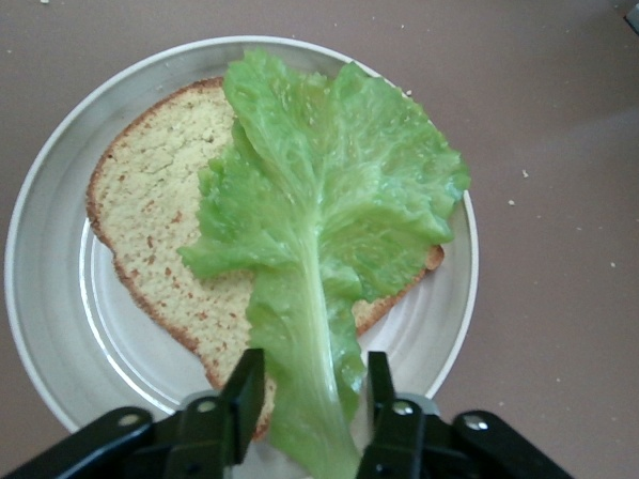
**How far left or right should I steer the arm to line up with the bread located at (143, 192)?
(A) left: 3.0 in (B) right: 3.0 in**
A

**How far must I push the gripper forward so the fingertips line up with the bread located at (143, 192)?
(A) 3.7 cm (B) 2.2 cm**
B

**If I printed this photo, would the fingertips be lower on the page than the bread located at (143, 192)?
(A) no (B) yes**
B

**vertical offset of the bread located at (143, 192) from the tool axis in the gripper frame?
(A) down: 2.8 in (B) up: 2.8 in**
B

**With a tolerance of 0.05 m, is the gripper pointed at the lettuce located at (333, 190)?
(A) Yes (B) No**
B

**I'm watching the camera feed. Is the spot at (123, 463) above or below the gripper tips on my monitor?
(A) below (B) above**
A

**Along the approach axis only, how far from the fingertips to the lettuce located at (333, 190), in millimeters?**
6 mm

